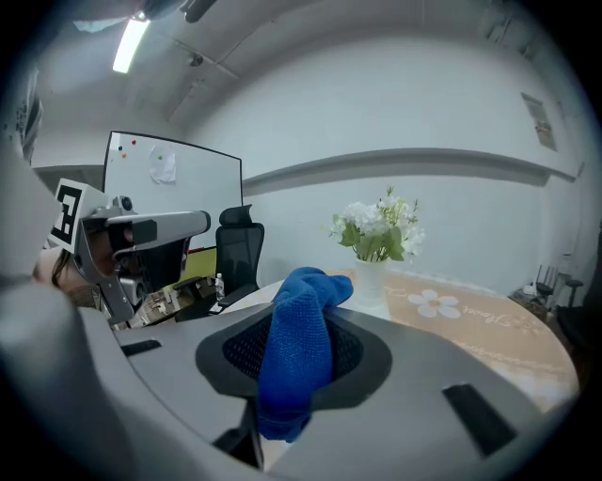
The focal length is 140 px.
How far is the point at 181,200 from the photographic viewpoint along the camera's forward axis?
0.869 meters

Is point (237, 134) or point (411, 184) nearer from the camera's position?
point (411, 184)

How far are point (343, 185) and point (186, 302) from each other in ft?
8.543

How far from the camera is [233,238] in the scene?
1071 millimetres

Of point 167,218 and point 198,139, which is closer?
point 167,218

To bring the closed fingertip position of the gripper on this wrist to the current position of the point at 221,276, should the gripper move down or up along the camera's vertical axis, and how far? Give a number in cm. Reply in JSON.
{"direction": "down", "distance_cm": 25.7}

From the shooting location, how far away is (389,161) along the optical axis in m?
0.916

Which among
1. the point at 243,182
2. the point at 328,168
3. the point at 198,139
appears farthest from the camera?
the point at 198,139

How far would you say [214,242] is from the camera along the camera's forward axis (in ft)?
3.787

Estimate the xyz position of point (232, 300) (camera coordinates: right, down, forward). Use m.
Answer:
(-0.332, 0.317, 0.630)

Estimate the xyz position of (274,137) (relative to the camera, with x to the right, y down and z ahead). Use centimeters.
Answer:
(-24.4, -94.2, 118.0)

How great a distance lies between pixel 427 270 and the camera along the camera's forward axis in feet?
2.918

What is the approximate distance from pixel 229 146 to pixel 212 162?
0.619 meters

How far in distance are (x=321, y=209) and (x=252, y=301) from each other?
38.27 inches

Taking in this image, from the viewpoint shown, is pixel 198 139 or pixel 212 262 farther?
pixel 198 139

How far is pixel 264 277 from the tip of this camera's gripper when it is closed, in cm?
168.0

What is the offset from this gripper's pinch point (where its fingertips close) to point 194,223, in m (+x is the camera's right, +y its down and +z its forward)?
(-0.103, -0.067, 0.021)

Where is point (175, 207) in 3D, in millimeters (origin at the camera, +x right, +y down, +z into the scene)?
(-912, -215, 833)

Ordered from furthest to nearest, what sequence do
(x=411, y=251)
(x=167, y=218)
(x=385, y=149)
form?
(x=385, y=149), (x=411, y=251), (x=167, y=218)

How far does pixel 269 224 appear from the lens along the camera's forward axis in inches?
60.11

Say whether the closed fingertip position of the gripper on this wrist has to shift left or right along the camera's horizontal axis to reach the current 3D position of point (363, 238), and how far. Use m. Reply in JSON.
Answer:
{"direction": "right", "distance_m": 0.098}

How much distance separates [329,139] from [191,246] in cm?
137.0

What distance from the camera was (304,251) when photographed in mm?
1369

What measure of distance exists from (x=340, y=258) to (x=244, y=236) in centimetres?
83.0

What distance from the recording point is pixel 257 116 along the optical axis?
1.232 metres

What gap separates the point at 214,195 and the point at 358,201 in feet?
4.070

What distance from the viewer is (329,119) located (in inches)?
36.66
